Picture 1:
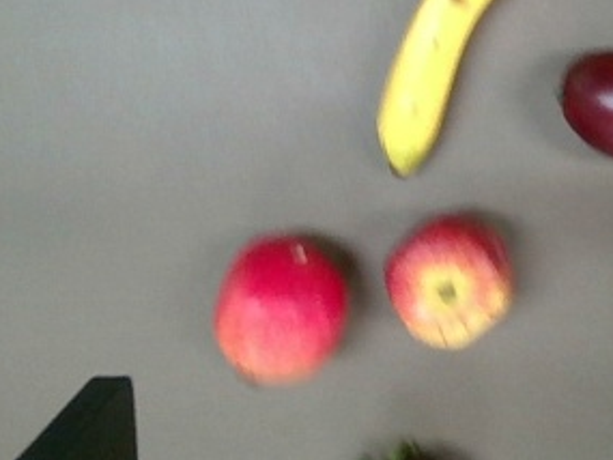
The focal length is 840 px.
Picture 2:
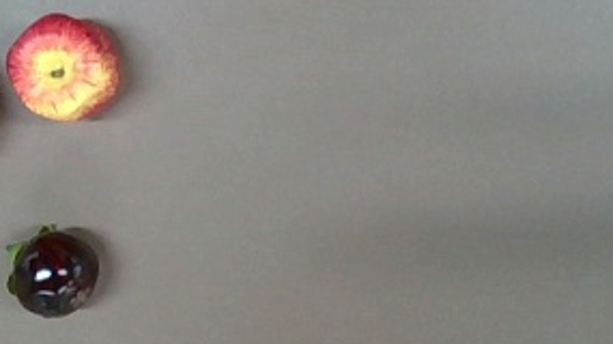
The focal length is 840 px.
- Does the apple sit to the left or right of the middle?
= left
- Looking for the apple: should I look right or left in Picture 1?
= right
